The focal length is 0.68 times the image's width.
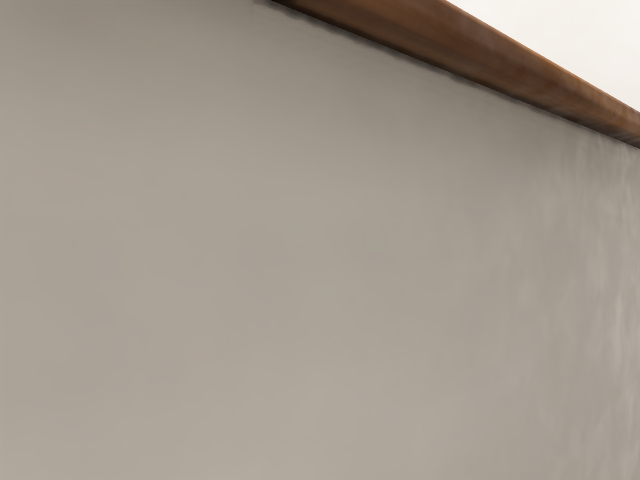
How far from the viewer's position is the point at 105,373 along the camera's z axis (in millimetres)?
174

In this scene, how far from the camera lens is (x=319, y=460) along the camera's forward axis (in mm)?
244

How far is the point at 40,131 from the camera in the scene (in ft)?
0.52

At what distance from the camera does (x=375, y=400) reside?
273 mm

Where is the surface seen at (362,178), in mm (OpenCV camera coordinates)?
(26, -37, 266)

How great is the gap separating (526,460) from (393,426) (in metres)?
0.20

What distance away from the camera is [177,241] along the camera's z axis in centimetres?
19.2

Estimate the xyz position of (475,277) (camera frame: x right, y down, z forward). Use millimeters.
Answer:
(122, 29, 346)

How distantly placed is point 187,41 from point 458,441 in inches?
12.53

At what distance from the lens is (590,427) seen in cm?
50.1

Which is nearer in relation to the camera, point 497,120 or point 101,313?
point 101,313

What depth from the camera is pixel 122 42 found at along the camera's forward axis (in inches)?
7.00

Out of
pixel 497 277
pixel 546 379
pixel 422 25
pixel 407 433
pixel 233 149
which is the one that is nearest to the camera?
pixel 233 149

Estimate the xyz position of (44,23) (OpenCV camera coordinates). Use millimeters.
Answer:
(-100, -79, 161)

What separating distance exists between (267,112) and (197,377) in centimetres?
13.1

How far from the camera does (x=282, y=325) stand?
0.23 m

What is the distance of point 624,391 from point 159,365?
62.4 cm

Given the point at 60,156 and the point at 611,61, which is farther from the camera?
the point at 611,61

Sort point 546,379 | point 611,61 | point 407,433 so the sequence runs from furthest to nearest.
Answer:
point 611,61 > point 546,379 > point 407,433

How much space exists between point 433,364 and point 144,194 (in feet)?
0.74

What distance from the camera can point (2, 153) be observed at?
153mm

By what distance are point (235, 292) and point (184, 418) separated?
59mm

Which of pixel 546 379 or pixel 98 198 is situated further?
pixel 546 379
